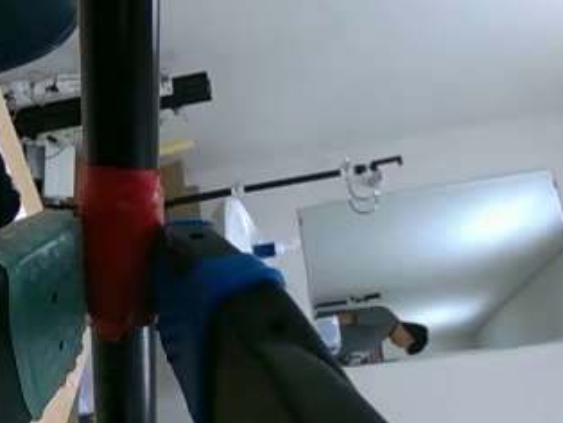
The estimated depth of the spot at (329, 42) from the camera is 2.23 metres.
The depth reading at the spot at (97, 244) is 0.11 metres.
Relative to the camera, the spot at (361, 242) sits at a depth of 2.79 metres.
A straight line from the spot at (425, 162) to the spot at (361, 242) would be 0.41 metres long.
